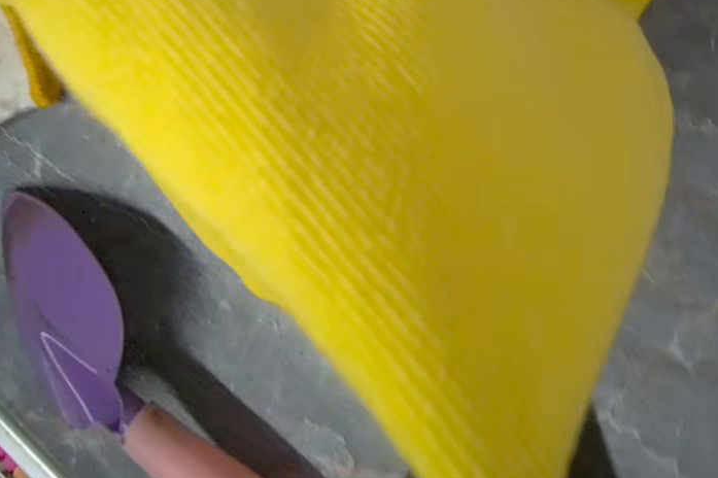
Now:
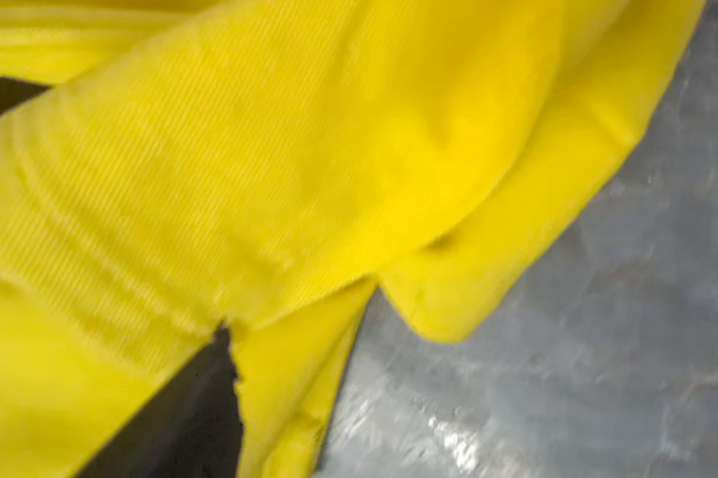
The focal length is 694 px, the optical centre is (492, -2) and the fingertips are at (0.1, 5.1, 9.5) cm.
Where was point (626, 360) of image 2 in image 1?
[666, 267]
